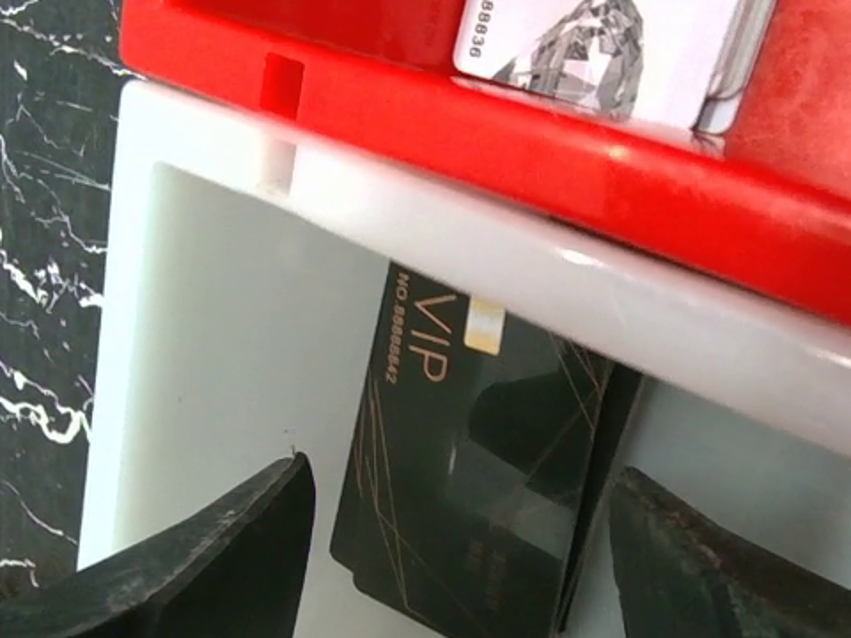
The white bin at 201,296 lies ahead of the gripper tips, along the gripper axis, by 11mm.
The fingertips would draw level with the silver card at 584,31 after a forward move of 59mm.
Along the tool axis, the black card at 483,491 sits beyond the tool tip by 8mm.
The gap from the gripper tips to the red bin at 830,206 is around 96mm.
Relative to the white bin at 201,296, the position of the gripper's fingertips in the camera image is lower.
